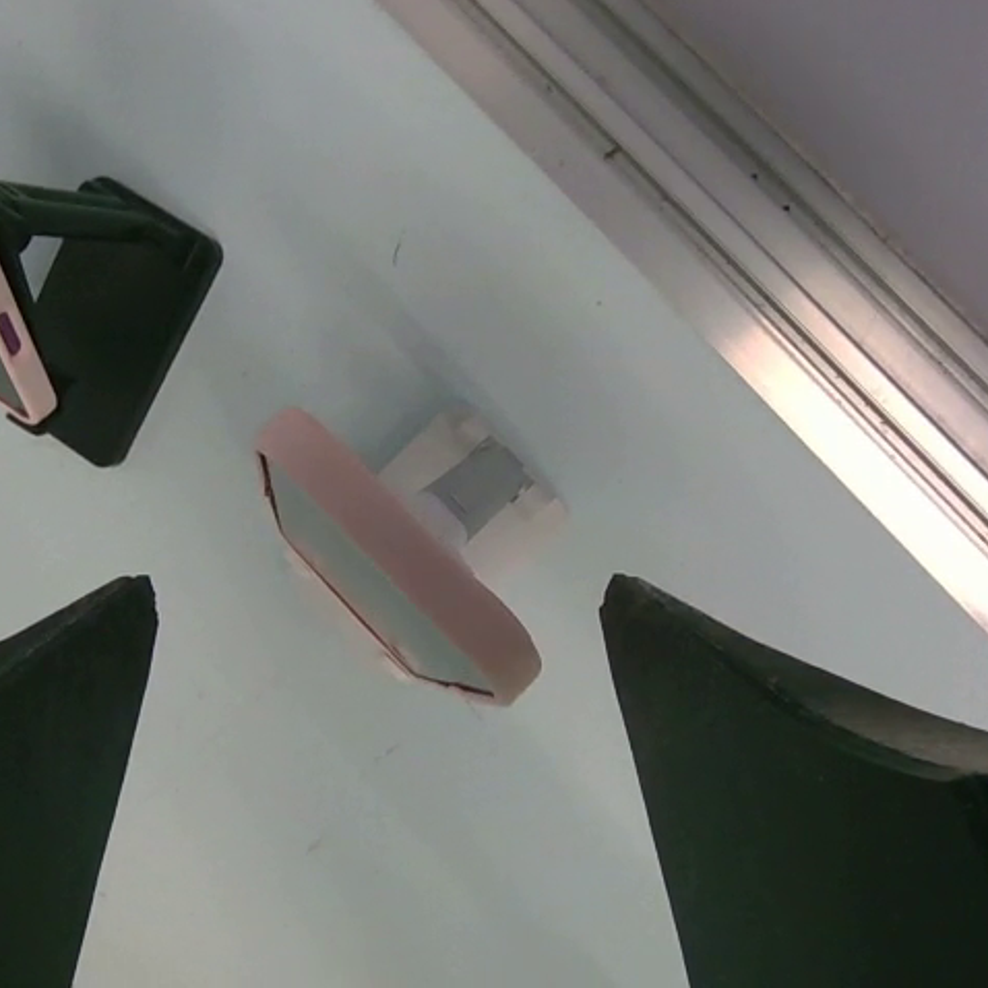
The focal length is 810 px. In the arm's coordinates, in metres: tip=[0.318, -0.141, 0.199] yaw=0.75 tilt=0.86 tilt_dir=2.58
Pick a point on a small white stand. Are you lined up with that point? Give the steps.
Small white stand: pixel (490, 492)
Going straight down, the gripper lands at: (513, 508)
Error right in the picture ~ -0.009 m
Error up in the picture ~ 0.007 m
Picture right, in the arm's axes = (cos(yaw), sin(yaw)) = (cos(0.75), sin(0.75)) = (0.732, 0.682)
Picture up, in the arm's axes = (-sin(yaw), cos(yaw)) = (-0.682, 0.732)
Move = error right * picture right + error up * picture up = -0.009 * (0.732, 0.682) + 0.007 * (-0.682, 0.732) = (-0.011, -0.001) m
Goal = tip + move = (0.318, -0.141) + (-0.011, -0.001) = (0.307, -0.142) m
Length of the move = sqrt((-0.011)**2 + (-0.001)**2) = 0.011 m
Lined up (within 0.02 m)? 0.011 < 0.02, so yes
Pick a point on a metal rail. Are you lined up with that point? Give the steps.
Metal rail: pixel (788, 346)
Going straight down, the gripper lands at: (513, 508)
Error right in the picture ~ 0.102 m
Error up in the picture ~ 0.062 m
Picture right, in the arm's axes = (cos(yaw), sin(yaw)) = (cos(0.75), sin(0.75)) = (0.732, 0.682)
Picture up, in the arm's axes = (-sin(yaw), cos(yaw)) = (-0.682, 0.732)
Move = error right * picture right + error up * picture up = 0.102 * (0.732, 0.682) + 0.062 * (-0.682, 0.732) = (0.032, 0.115) m
Goal = tip + move = (0.318, -0.141) + (0.032, 0.115) = (0.350, -0.026) m
Length of the move = sqrt(0.032**2 + 0.115**2) = 0.119 m
Lined up (within 0.02 m)? 0.119 >= 0.02, so no
